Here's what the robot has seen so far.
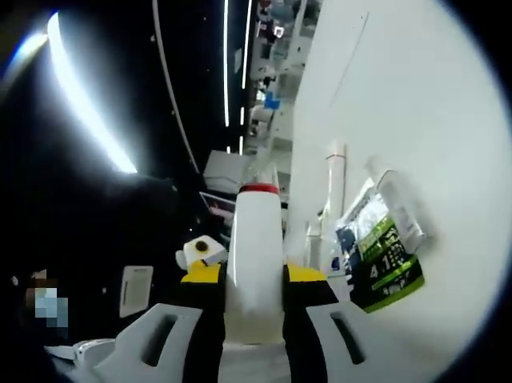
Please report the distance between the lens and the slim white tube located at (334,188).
~273 mm.
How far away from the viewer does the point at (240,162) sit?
~4656 mm.
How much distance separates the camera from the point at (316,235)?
~330 mm.
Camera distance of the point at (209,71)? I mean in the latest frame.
~3476 mm.
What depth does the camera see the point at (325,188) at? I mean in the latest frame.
~360 mm.
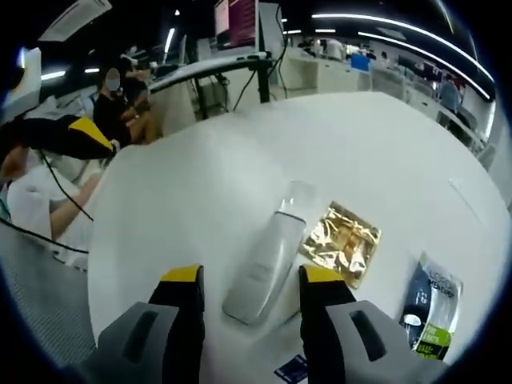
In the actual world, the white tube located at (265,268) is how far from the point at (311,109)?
~359 mm.
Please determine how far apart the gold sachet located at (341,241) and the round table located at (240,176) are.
~135 mm.
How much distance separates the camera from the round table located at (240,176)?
~205 mm.
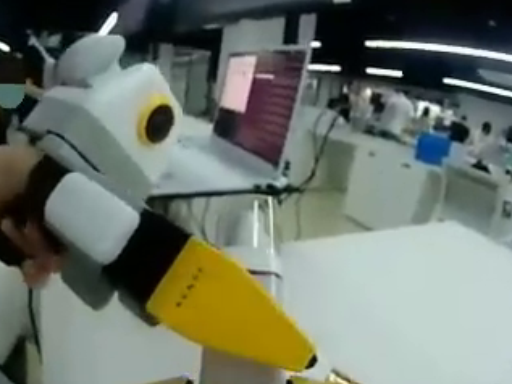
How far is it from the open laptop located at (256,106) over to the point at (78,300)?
~490 mm.
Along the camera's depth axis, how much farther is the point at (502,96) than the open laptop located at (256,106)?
~3368 mm.
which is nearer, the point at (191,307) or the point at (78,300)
The point at (191,307).
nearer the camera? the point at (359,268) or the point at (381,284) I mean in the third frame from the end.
The point at (381,284).
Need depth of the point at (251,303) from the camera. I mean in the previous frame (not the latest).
~89 mm.
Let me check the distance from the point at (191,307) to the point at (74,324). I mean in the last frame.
~353 mm.
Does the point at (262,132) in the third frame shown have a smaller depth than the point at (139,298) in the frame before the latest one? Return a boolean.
False
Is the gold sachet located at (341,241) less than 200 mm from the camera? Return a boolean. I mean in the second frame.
True
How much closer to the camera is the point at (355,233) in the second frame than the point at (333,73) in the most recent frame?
4930 mm.
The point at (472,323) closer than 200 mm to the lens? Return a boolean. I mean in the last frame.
False
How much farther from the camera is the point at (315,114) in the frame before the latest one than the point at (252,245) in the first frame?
219 mm.
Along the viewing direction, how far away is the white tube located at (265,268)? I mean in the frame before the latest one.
~103 mm.
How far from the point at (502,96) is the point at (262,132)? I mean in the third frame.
~5227 mm.
